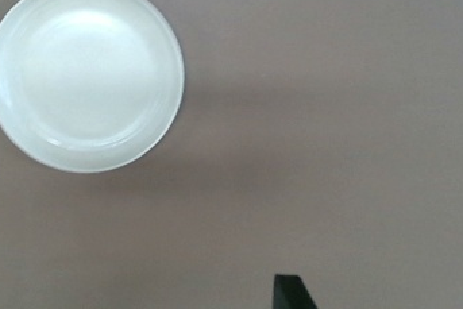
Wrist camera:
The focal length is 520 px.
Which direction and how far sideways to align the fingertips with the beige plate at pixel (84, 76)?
2.5 in to the left

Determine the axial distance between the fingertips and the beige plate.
15.4 in

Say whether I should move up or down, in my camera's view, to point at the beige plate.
Up

